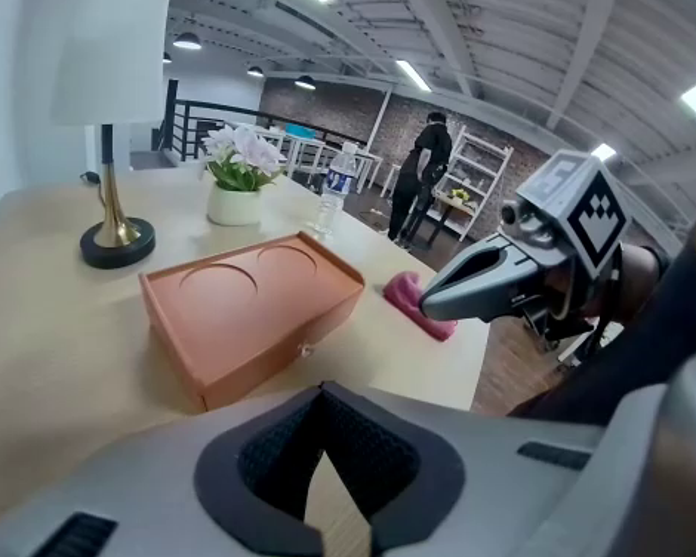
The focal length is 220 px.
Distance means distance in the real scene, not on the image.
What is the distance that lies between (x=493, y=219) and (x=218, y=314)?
5413 mm

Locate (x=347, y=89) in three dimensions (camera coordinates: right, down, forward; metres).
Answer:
(0.116, -4.831, 4.706)

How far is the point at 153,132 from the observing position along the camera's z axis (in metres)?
2.912

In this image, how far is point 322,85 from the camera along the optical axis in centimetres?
483.5

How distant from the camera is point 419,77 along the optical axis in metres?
3.420

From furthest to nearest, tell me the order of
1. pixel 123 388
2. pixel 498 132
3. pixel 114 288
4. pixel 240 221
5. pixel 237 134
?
pixel 498 132, pixel 240 221, pixel 237 134, pixel 114 288, pixel 123 388

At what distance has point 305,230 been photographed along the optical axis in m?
0.547

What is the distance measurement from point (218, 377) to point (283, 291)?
121mm

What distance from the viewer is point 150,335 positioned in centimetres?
19.7

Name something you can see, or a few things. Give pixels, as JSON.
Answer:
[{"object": "person", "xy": [418, 171]}]

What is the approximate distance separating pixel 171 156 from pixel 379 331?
13.888ft

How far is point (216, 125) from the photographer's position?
9.680 feet

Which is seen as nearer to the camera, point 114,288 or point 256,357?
point 256,357

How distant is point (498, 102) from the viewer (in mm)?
3446

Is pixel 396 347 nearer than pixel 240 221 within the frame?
Yes

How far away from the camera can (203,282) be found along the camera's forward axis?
0.205m

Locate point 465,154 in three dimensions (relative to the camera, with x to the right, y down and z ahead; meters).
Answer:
(2.552, -2.576, 4.176)

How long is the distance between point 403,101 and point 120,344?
20.148 ft
